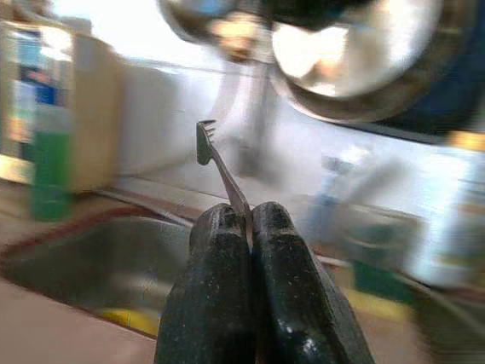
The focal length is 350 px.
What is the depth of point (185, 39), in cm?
64.0
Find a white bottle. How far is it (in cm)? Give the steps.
Position in the image: (447, 255)
Edges: (440, 287), (467, 132)
Size in the image = √((467 - 440)² + (287 - 132)²) = 157 px
Physical size ≈ 21.9 cm
Distance from the camera = focal length · physical size / size in the image = 350 · 21.9 / 157 = 48.8 cm
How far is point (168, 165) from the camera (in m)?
0.705
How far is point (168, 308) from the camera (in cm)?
6.5
